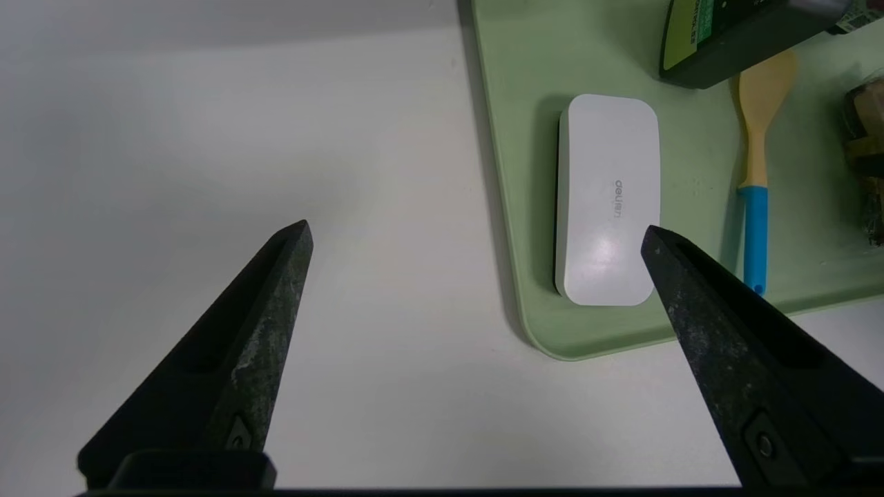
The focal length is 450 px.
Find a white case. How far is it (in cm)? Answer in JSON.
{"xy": [607, 199], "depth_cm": 26.4}
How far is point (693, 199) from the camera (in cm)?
30.8
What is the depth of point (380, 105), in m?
0.280
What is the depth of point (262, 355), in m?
0.087
